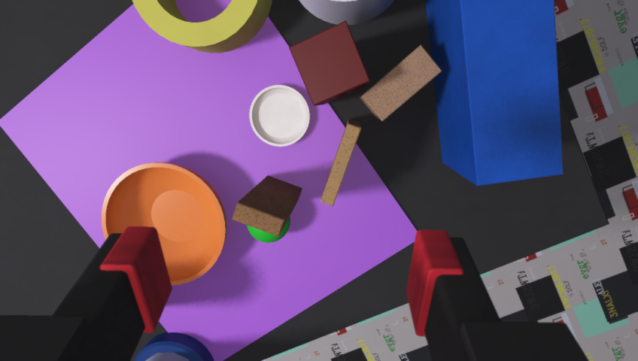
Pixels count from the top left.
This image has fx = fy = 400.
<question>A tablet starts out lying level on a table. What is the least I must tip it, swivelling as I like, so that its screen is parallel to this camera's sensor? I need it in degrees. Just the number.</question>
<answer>12</answer>
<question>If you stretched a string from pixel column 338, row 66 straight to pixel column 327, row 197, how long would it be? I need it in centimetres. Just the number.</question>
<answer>10.1</answer>
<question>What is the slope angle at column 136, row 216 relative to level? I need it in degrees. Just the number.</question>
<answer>32</answer>
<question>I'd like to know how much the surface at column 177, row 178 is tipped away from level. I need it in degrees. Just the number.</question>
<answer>33</answer>
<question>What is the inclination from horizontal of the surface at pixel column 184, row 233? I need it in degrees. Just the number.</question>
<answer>0</answer>
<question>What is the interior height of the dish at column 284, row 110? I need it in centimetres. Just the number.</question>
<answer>0.7</answer>
